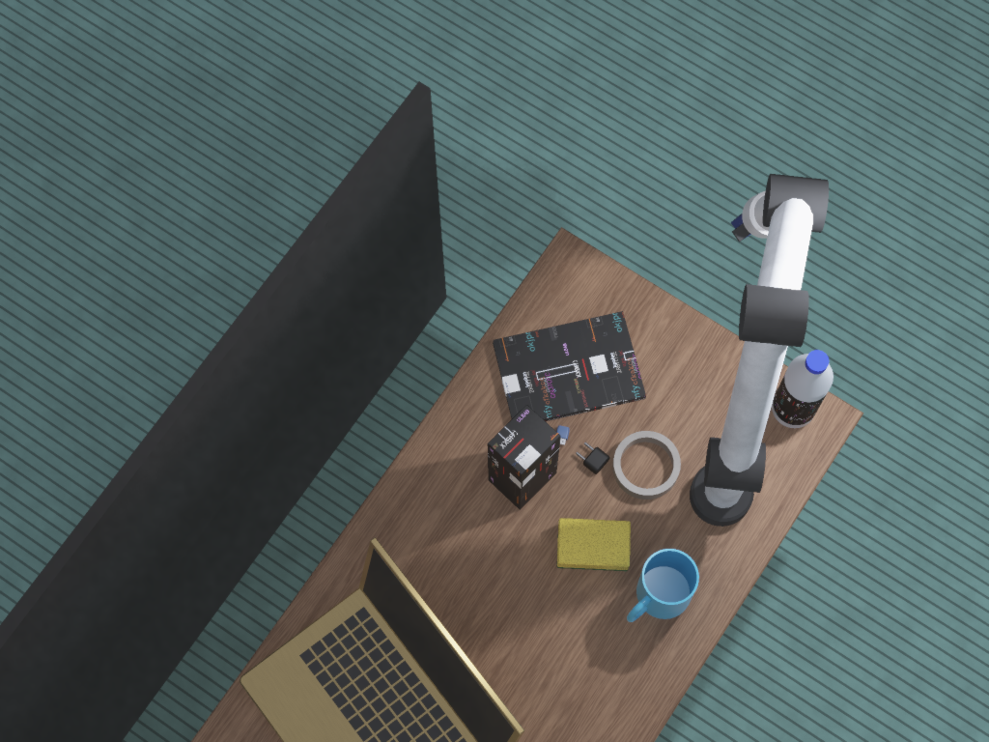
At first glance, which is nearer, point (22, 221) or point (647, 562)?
point (647, 562)

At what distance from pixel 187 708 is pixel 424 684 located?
0.81 metres

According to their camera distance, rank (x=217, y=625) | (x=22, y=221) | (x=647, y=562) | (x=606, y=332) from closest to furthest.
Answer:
(x=647, y=562) → (x=606, y=332) → (x=217, y=625) → (x=22, y=221)

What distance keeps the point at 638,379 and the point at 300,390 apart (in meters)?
0.58

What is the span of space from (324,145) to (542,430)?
49.55 inches

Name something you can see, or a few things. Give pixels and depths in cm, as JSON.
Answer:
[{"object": "box", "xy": [522, 457], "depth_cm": 235.4}]

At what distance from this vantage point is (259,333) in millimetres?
2494

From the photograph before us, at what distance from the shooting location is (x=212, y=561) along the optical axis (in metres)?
2.94

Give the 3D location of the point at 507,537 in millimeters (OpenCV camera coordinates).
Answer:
(18, 236, 2511)

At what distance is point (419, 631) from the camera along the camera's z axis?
7.686 ft

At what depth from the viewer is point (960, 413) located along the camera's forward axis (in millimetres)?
3263

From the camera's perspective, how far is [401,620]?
7.834 ft

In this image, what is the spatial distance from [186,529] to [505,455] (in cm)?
61.9

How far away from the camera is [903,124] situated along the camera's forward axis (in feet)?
11.33

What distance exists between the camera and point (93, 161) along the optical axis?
343.3 cm

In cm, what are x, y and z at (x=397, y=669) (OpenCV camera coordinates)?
(-13.4, 41.0, 243.8)

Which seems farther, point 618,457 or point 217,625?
point 217,625

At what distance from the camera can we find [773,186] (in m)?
2.23
